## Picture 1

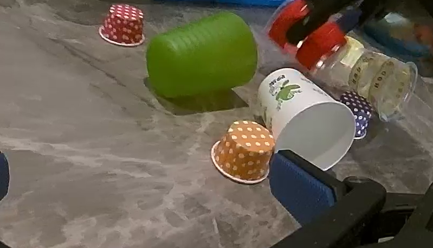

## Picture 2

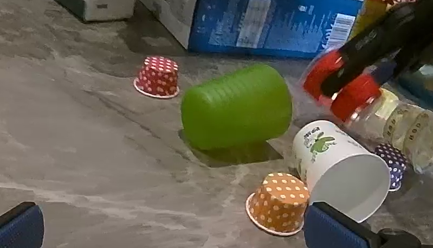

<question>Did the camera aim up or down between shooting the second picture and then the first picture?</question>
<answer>down</answer>
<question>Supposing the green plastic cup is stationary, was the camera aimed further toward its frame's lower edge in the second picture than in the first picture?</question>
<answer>no</answer>
